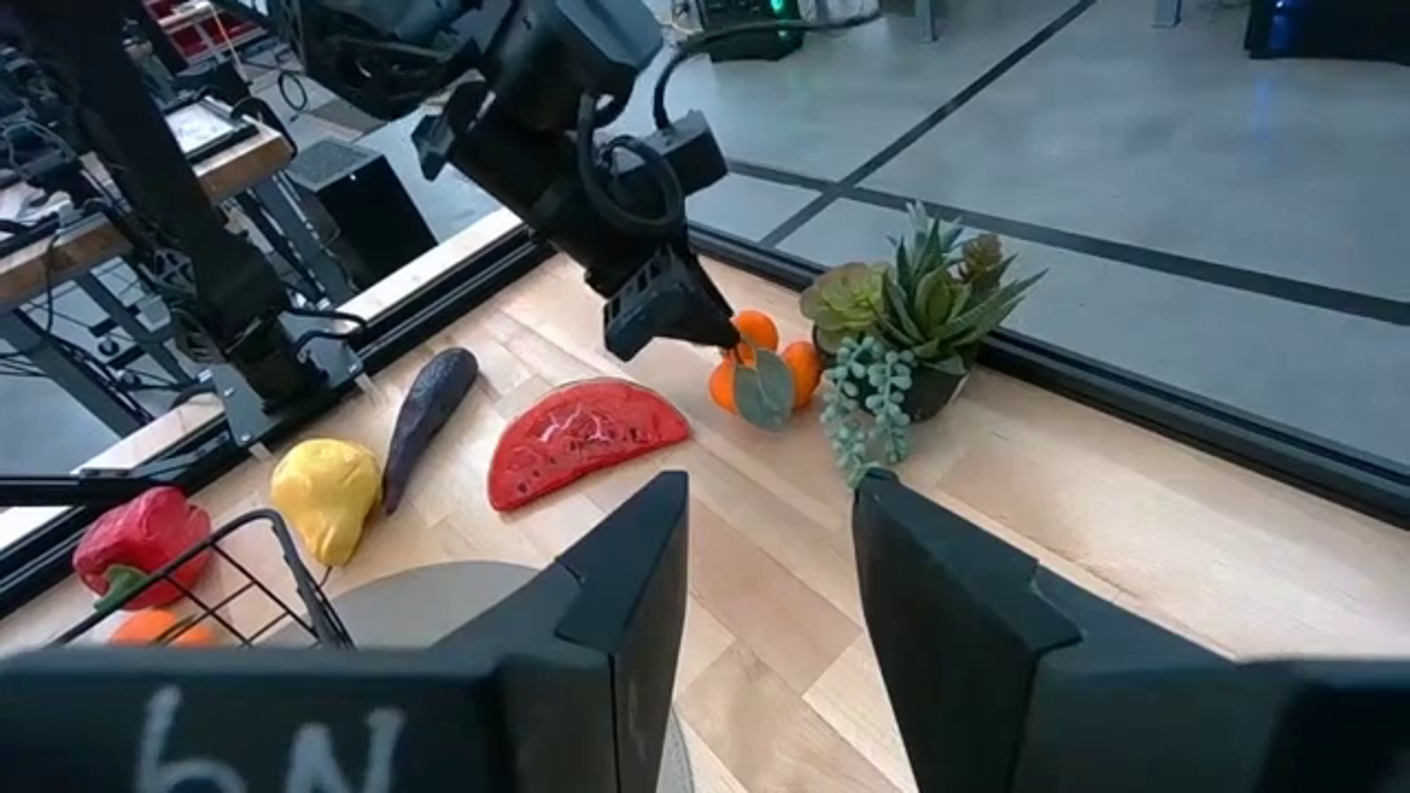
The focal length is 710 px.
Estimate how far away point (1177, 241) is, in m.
1.81
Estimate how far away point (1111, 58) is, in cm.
268.0
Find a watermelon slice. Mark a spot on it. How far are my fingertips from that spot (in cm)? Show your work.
Where the fingertips would meet: pixel (779, 513), depth ≈ 10.9 cm
Watermelon slice: pixel (604, 419), depth ≈ 51.3 cm
Forward = object depth - fingertip depth = 51.3 - 10.9 = 40.4 cm
Right of the fingertips ≈ -8.7 cm
Down from the fingertips ≈ 0.1 cm
Distance = √(forward² + right² + down²) = √(40.4² + (-8.7)² + 0.1²) = 41.3 cm
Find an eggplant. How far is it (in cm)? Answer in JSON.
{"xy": [448, 375], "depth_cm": 62.6}
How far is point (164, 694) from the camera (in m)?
0.03
